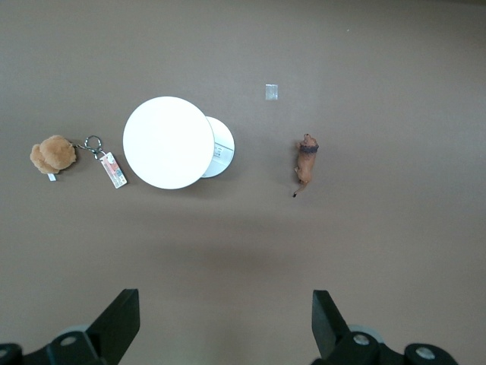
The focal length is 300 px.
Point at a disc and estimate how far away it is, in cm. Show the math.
Location: (168, 143)
Edges: (168, 96), (168, 188)
Span in pixels = 188 - 96 = 92 px
True span ≈ 11.5 cm
Depth = focal length * true span / span in pixels = 300 * 11.5 / 92 = 37.5 cm
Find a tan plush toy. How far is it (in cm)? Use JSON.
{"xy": [54, 154], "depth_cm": 54.5}
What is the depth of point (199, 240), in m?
0.62
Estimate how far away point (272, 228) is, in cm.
62.2
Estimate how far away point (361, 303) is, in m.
0.65
